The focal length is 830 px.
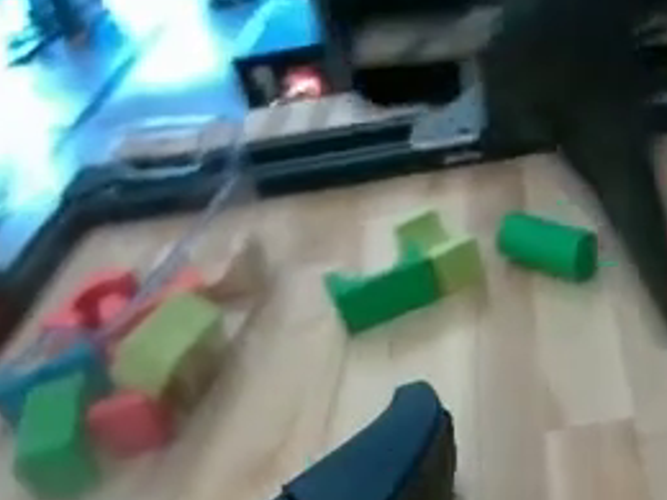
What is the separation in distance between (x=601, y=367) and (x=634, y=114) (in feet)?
0.887

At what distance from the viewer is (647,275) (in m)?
0.172

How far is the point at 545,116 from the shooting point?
201 millimetres

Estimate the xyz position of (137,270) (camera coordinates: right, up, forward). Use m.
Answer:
(-0.135, -0.016, 0.643)

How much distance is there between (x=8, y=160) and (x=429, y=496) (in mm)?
3488

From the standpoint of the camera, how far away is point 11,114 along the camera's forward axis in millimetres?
3776

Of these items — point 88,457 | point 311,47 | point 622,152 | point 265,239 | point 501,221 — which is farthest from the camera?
point 311,47

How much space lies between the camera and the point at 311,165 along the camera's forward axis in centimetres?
68.4

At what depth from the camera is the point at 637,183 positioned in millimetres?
173

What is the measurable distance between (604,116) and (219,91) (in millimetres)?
3294

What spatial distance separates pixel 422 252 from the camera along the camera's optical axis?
50.5 centimetres

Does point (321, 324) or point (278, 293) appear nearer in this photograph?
point (321, 324)

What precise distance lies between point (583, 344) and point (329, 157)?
0.309 m

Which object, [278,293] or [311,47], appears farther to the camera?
[311,47]

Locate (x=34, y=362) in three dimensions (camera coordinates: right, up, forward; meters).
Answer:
(-0.164, -0.065, 0.516)

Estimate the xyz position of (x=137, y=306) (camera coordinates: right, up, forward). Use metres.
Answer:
(-0.113, -0.034, 0.534)

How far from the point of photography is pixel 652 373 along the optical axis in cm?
40.2

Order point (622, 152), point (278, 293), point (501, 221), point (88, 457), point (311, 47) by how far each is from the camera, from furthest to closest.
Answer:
point (311, 47) → point (278, 293) → point (501, 221) → point (88, 457) → point (622, 152)

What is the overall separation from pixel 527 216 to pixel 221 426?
21.5 cm

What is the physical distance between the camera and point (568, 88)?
18.6 centimetres

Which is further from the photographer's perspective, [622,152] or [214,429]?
[214,429]

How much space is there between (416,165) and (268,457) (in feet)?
0.954

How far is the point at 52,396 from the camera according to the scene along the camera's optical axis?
18.91 inches
